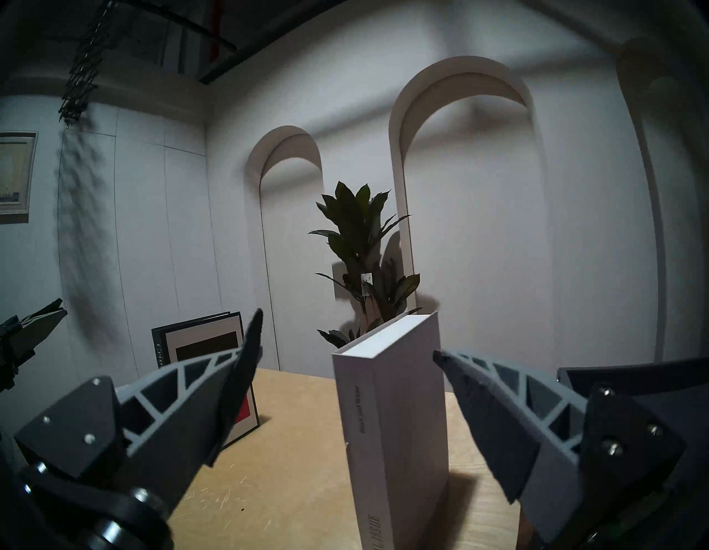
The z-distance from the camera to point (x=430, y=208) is 65.4 in.
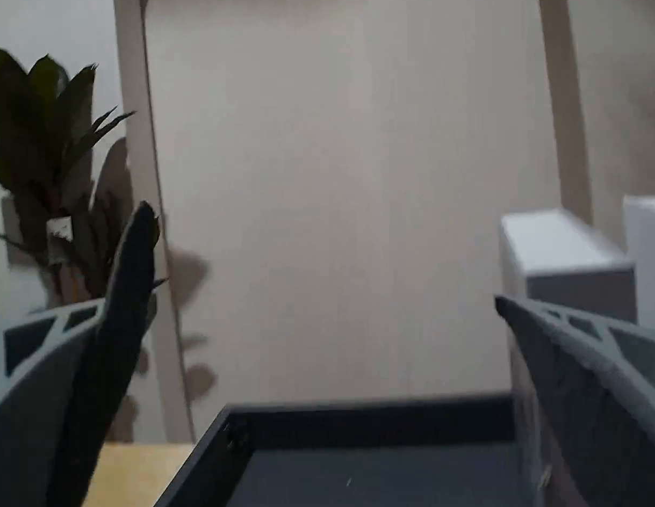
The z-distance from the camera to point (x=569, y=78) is 62.3 in.
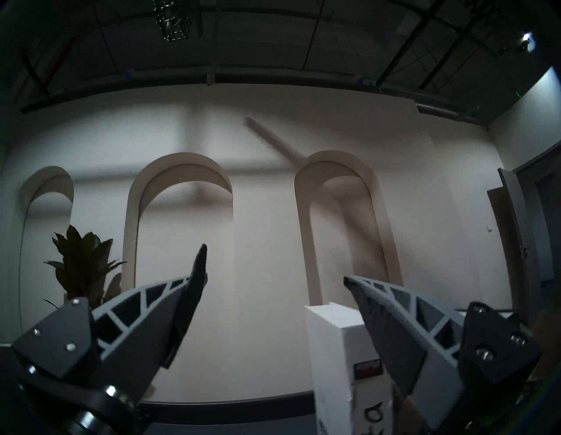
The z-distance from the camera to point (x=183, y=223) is 67.1 in.
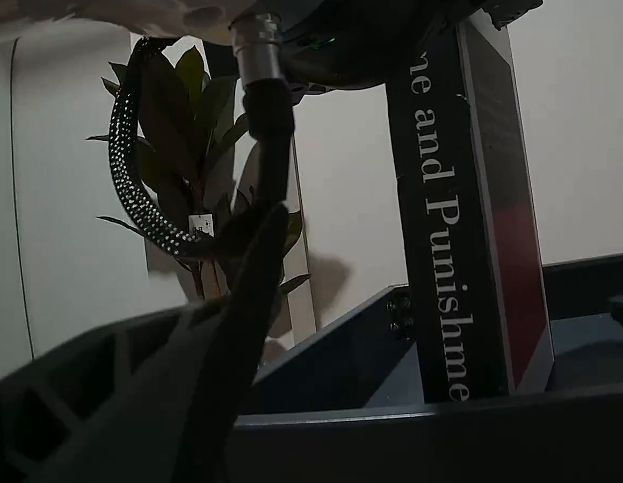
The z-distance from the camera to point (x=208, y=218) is 65.4 in.
